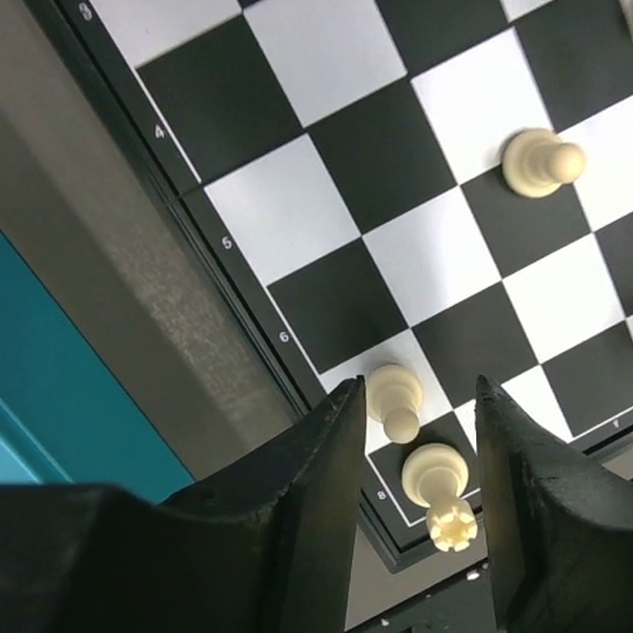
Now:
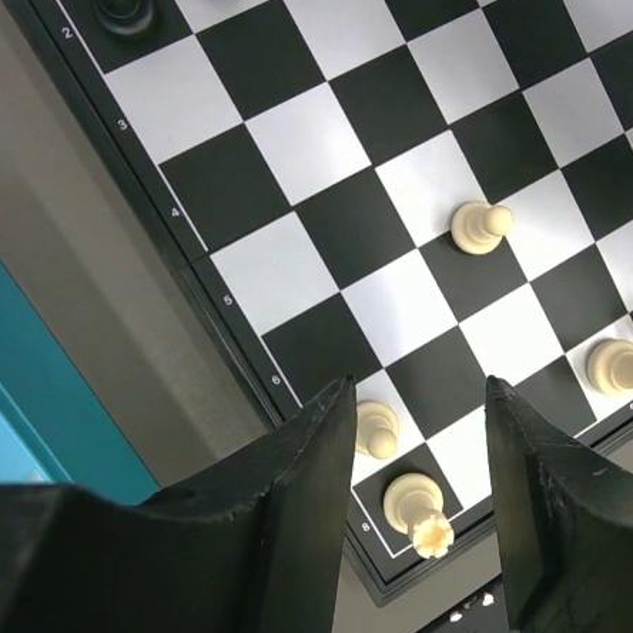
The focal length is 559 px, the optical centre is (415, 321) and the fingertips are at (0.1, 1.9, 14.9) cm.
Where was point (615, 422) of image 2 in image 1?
out of view
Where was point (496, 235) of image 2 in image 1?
[558, 180]
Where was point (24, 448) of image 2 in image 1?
out of view
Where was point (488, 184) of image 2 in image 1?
[556, 105]
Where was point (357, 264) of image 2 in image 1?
[383, 203]
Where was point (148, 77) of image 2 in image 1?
out of view
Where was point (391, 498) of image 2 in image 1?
[410, 471]
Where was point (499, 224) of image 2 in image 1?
[565, 166]
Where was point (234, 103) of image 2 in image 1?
out of view
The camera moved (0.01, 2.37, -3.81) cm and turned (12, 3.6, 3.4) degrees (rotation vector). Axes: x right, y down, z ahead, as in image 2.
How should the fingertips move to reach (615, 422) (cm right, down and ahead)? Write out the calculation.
Match in image 1: out of view, so can't triangulate
Depth ≈ 25.0 cm
Right of the camera = (x − centre x) × depth / focal length = (615 − 415) × 25.0 / 559 = 8.9 cm
Down from the camera = (y − centre y) × depth / focal length = (422 − 321) × 25.0 / 559 = 4.5 cm
Offset = (right, down, depth) − fingertips = (8.9, 4.5, 25.0) − (0.1, 1.9, 14.9) = (8.8, 2.6, 10.1) cm
Between the fingers? no
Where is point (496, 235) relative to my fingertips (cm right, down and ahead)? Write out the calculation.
Match in image 1: (558, 180)
Lens distortion: small
Without the rotation = (558, 180) rotated by (-12, -3.6, -3.4) degrees = (512, 294)
Shift in y = 294 − 235 = 59 px
Pixels from centre = 294 − 321 = -27 px
Depth = (focal length × move down − pixels from centre × move ahead) / shift = (559 × 2.37 − (-27) × (-3.81)) / 59 = (1324.83 − 102.87) / 59 = 1221.96 / 59 = 20.7 cm
Right of the camera = (x − centre x) × depth / focal length = (496 − 415) × 20.7 / 559 = 3.0 cm
Down from the camera = (y − centre y) × depth / focal length = (235 − 321) × 20.7 / 559 = -3.2 cm
Offset = (right, down, depth) − fingertips = (3.0, -3.2, 20.7) − (0.1, 1.9, 14.9) = (2.9, -5.1, 5.8) cm
Between the fingers? no
